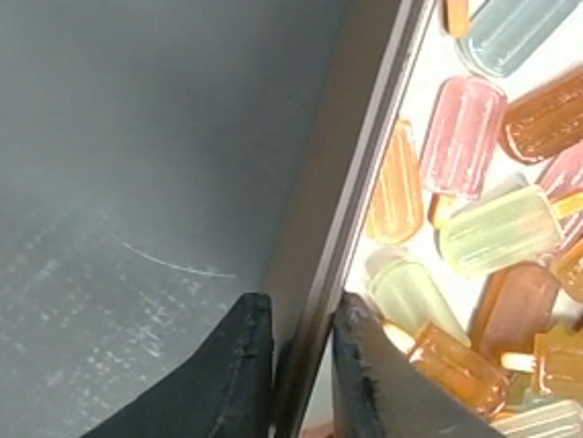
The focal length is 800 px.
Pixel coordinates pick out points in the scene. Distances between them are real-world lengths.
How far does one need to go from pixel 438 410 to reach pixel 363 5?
0.311ft

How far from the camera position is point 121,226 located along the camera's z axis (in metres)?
0.183

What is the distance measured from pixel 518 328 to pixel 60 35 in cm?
12.1

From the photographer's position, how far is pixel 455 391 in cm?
18.6

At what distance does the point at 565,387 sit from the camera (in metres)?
0.188

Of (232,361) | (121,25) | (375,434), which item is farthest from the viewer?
(121,25)

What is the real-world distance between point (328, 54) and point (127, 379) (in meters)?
0.091

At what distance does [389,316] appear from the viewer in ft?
0.597

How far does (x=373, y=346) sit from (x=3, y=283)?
10.5 centimetres

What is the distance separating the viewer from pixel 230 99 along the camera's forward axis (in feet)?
0.581

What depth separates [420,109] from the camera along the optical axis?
0.574 feet

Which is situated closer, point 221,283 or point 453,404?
point 453,404

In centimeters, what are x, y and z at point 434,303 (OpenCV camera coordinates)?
(3.3, 1.9, 18.3)

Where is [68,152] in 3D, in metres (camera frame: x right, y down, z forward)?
(-0.049, -0.015, 0.177)

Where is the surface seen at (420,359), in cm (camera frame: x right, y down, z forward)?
(2.9, 3.2, 18.3)

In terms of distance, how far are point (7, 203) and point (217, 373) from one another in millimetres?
96

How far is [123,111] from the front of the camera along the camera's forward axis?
0.176 m

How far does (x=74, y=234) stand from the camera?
0.599ft

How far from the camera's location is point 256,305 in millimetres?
138

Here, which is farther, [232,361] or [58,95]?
[58,95]

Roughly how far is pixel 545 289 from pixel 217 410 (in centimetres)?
11.3

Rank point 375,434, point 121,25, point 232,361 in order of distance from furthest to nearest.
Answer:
point 121,25
point 232,361
point 375,434
